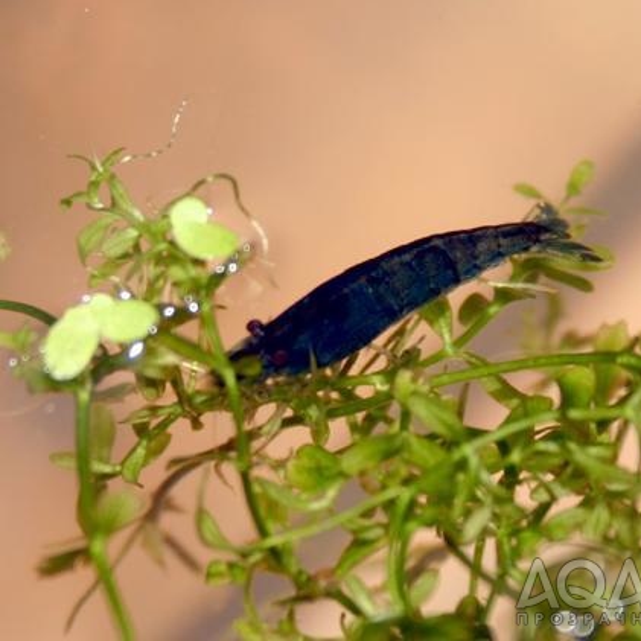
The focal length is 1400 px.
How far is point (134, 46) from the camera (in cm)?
11.6
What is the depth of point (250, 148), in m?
0.114
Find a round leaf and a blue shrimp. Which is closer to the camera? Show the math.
Round leaf: at (70, 343), depth: about 7.1 cm
Blue shrimp: at (392, 293), depth: about 9.4 cm
Compare the depths: 7.1 < 9.4
Closer: round leaf
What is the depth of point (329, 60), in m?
0.116
